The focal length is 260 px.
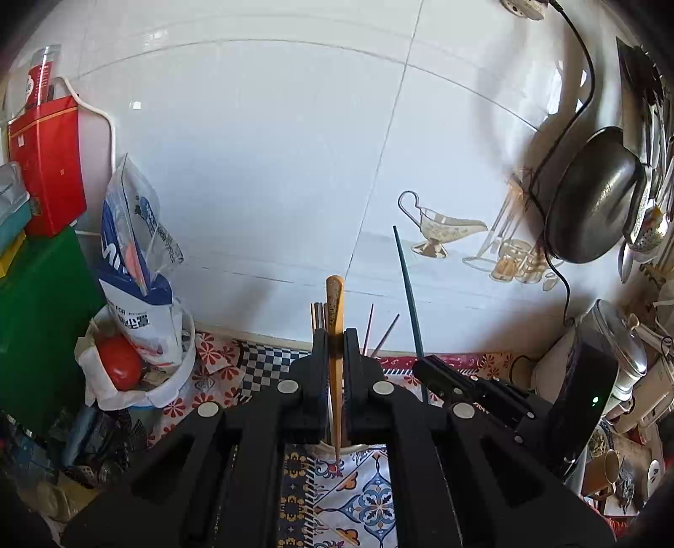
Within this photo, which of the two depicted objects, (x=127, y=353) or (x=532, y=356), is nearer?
(x=127, y=353)

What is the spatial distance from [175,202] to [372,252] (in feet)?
0.856

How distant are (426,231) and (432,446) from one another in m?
0.283

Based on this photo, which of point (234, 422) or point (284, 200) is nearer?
point (234, 422)

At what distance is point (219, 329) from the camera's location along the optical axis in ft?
1.340

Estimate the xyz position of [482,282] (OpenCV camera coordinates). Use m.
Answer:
(0.226, 0.017, 0.358)

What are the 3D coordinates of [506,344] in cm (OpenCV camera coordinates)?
(37.2, 16.0, 46.7)

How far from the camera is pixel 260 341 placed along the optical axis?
0.412m

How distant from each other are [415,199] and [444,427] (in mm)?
257

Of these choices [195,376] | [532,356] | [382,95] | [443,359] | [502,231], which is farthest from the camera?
[532,356]

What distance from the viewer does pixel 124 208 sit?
0.171 meters

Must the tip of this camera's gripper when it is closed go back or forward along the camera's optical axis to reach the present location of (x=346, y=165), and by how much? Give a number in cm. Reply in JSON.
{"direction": "forward", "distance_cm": 12.5}

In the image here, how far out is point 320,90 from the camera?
0.206m

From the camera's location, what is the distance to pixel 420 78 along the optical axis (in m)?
0.194

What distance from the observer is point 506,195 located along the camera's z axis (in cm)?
26.9

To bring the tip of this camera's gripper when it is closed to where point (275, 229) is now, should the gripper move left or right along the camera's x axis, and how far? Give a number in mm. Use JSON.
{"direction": "left", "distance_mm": 74}

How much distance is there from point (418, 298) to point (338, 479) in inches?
11.84

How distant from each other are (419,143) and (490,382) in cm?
24.2

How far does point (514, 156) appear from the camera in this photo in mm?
237

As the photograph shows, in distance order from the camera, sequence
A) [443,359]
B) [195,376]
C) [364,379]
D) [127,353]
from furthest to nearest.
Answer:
[443,359]
[195,376]
[127,353]
[364,379]

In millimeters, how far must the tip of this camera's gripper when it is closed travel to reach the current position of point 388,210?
198

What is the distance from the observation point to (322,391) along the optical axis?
0.079m

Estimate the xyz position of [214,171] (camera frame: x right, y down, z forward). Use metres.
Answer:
(-0.138, -0.112, 0.252)

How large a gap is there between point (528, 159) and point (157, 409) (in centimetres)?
61.8

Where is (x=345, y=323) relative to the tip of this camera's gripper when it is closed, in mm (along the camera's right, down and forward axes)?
(13, 48, 274)

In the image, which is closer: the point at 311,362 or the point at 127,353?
the point at 311,362

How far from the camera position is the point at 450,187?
10.57 inches
